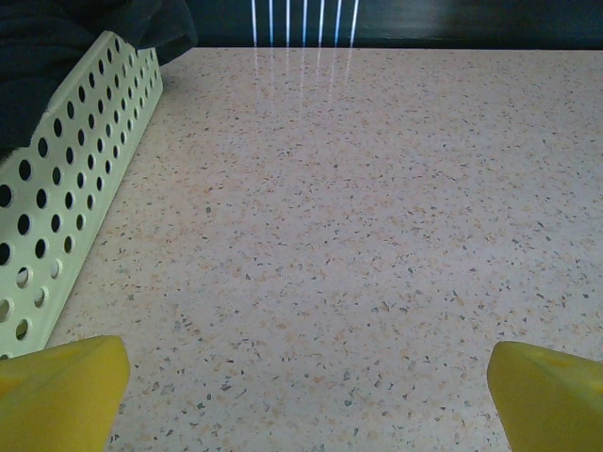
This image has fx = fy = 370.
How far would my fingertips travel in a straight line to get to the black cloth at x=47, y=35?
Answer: 7.0in.
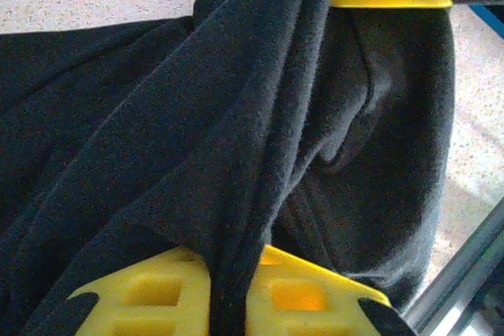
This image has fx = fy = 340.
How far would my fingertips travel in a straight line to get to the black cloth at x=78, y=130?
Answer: 8.8in.
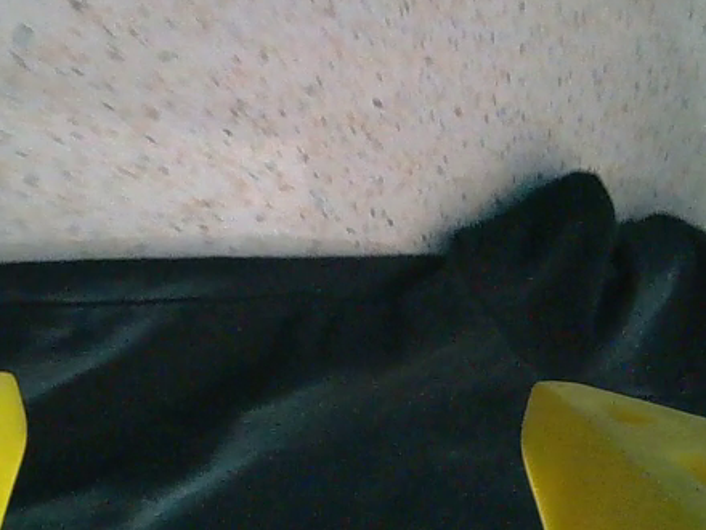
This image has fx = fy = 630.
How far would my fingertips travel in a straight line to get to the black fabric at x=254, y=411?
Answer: 4.5in.
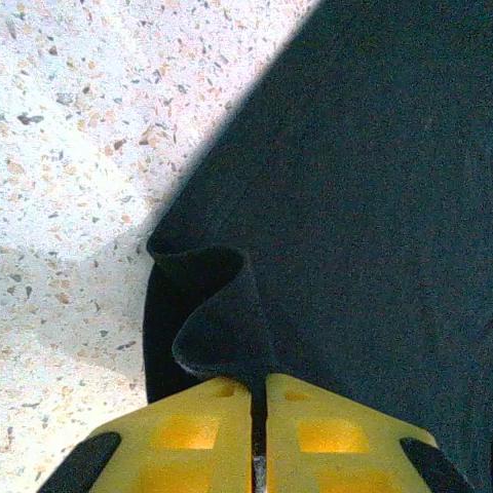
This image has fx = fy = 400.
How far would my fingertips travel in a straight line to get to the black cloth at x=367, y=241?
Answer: 6.2in.
